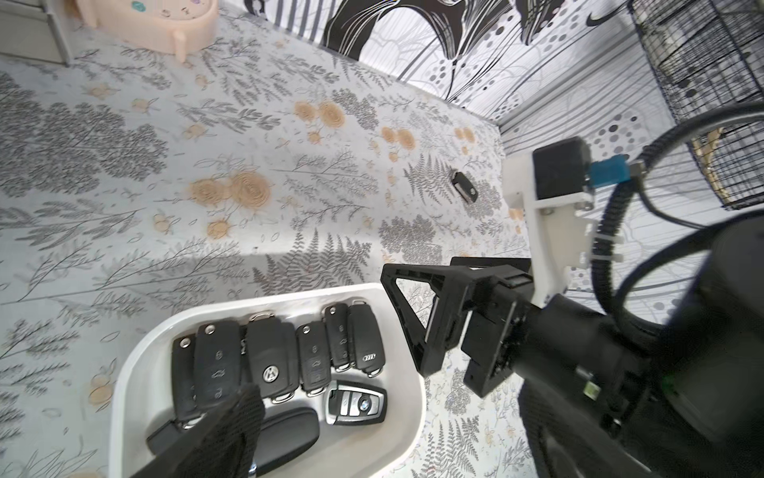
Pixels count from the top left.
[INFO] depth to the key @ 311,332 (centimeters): 29
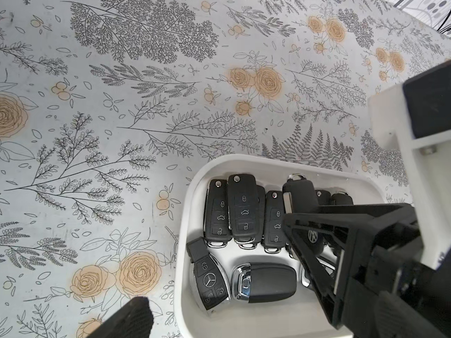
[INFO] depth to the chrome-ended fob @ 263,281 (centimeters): 27
